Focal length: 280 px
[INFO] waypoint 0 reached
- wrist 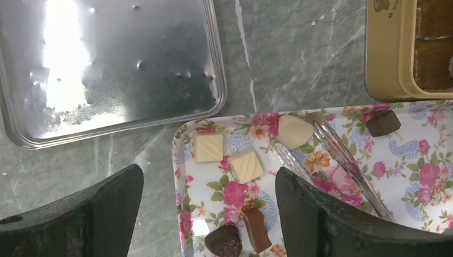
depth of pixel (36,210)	8.4 cm
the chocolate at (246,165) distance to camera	24.9 cm
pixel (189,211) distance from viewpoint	25.4 cm
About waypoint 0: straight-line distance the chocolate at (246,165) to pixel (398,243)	20.2 cm
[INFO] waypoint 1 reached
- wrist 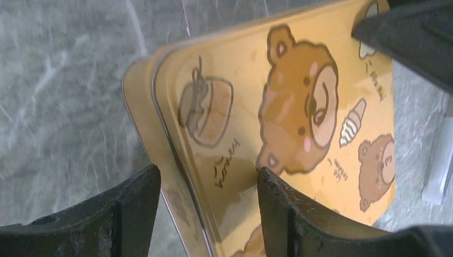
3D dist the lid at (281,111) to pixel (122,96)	9.6 cm
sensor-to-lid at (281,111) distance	15.2 cm
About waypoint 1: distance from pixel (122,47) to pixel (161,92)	7.1 cm
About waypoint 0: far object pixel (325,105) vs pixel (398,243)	pixel (325,105)
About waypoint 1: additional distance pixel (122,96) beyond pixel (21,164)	2.6 cm
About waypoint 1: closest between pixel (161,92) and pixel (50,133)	pixel (161,92)
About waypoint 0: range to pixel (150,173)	25.1 cm
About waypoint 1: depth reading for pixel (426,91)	40.0 cm
